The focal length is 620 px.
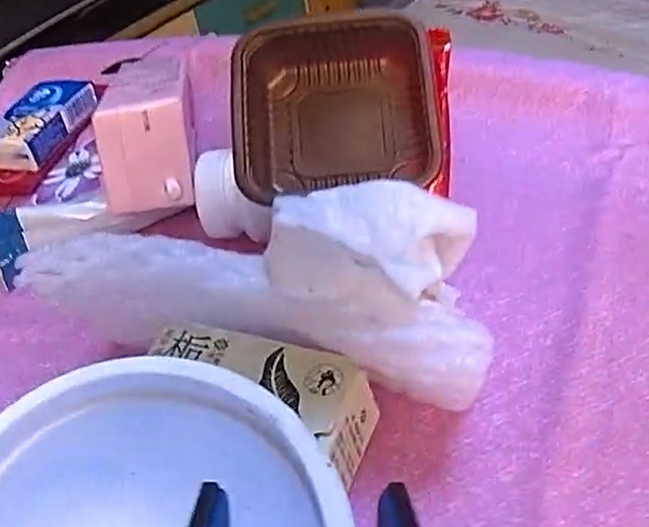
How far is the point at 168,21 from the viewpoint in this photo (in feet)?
5.391

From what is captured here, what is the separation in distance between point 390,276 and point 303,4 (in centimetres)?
214.8

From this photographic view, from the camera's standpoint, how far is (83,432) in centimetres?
13.0

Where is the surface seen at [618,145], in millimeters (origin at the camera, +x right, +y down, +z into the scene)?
(150, -64, 290)

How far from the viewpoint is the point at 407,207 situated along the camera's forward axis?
174mm

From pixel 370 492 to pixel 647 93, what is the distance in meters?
0.258

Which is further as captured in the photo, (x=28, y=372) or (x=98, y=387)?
(x=28, y=372)

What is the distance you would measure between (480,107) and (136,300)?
0.702 feet

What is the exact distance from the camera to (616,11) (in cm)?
175.9

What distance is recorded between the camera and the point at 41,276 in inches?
7.22

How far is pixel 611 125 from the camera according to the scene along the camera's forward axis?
0.297 metres

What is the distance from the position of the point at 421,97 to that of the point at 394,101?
0.010 metres

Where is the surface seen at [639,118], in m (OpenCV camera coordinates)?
(0.166, -0.081, 0.293)

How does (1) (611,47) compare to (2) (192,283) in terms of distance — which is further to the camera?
(1) (611,47)

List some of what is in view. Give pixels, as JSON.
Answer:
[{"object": "tea carton", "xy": [297, 386]}]

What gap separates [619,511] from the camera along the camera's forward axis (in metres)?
0.172

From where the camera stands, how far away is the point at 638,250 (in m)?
0.247

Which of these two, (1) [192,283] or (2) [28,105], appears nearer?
(1) [192,283]
